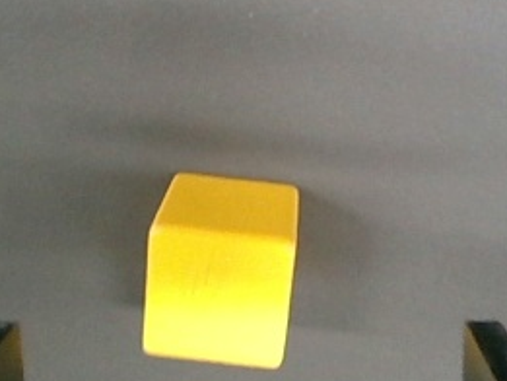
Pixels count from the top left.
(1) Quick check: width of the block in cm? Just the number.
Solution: 5.0
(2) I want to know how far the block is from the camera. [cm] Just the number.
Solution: 25.1
